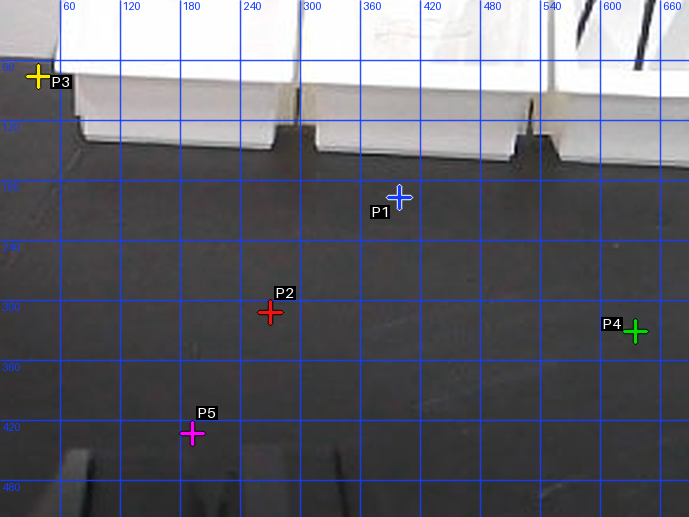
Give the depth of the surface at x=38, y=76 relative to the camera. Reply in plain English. From the lens, the surface at x=38, y=76 is about 36.2 inches away.
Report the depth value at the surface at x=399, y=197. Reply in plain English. The distance from the camera to the surface at x=399, y=197 is 28.0 inches.
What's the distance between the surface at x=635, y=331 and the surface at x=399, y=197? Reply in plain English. Between the surface at x=635, y=331 and the surface at x=399, y=197, the distance is 7.4 inches.
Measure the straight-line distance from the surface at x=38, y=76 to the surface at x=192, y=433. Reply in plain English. The actual distance between the surface at x=38, y=76 and the surface at x=192, y=433 is close to 20.8 inches.
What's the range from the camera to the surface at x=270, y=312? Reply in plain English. The surface at x=270, y=312 appears at a camera distance of 22.6 inches.
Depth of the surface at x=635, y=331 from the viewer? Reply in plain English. Measured from the camera, the surface at x=635, y=331 is 22.6 inches away.
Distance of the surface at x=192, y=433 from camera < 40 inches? yes
